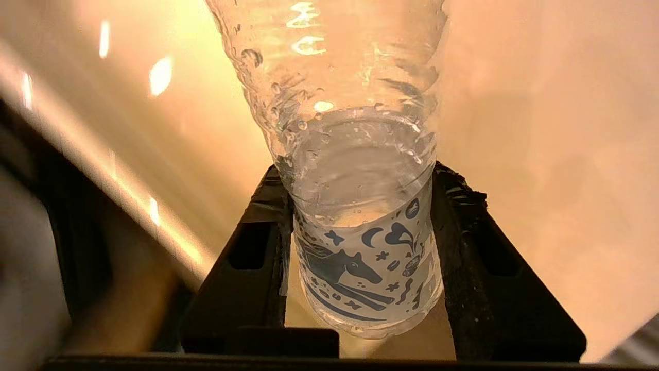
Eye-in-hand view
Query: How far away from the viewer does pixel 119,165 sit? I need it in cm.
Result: 27.9 centimetres
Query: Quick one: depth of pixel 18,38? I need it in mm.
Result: 272 millimetres
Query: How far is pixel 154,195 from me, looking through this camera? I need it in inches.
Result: 11.4 inches
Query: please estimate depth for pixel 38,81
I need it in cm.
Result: 26.2 centimetres
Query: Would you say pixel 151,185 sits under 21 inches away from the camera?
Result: yes
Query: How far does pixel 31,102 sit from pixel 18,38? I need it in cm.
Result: 6.8 centimetres
